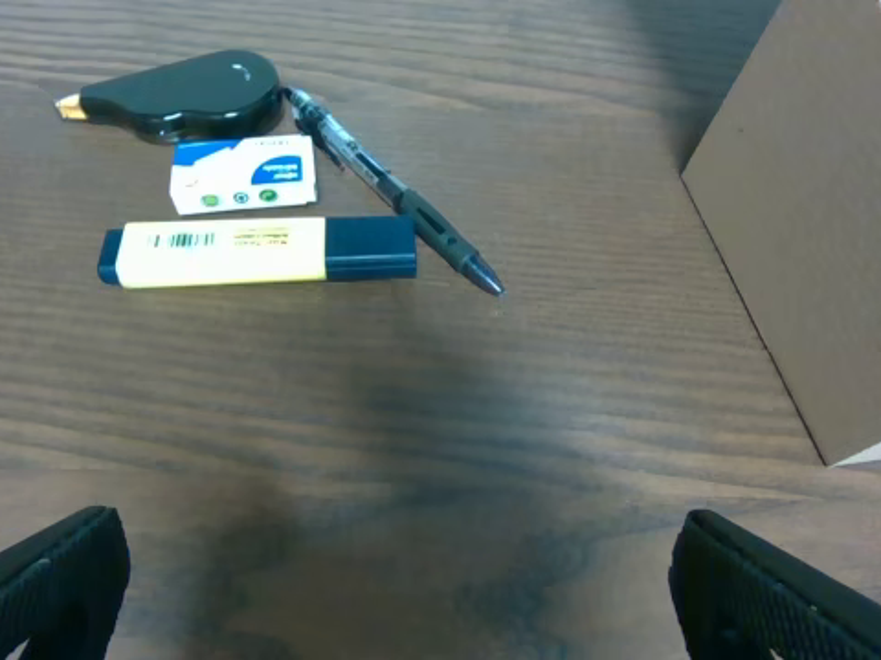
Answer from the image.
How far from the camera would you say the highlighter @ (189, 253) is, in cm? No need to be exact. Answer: 21
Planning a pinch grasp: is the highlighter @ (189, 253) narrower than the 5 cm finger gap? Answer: yes
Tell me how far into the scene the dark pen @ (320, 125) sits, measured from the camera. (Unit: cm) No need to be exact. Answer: 26
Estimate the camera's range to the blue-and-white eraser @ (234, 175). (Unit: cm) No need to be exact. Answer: 23
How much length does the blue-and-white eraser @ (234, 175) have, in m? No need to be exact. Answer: 0.06
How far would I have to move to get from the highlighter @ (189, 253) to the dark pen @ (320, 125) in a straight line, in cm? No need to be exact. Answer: 9
